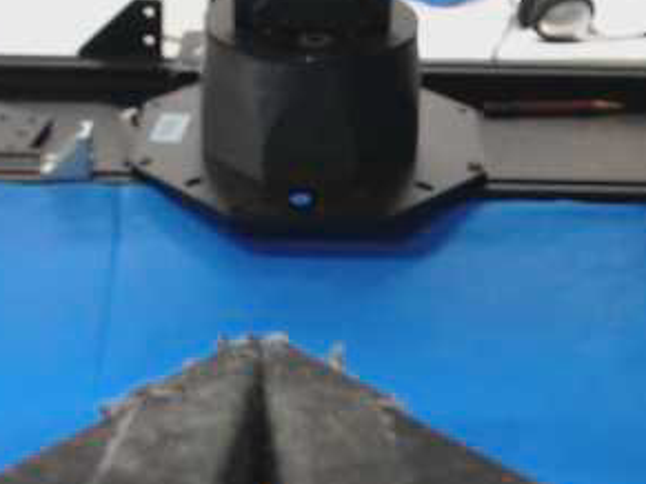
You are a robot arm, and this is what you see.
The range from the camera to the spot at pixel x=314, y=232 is 0.798 m.
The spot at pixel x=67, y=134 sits 0.941 m from the camera.
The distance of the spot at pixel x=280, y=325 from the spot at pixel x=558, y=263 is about 0.168 m.
